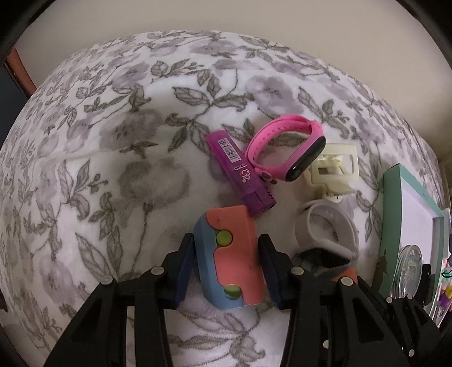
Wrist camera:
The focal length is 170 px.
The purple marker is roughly 19 millimeters across.
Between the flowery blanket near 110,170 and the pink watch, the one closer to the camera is the pink watch.
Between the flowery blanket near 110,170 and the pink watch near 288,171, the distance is 155 millimeters.
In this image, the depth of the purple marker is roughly 124 millimeters.
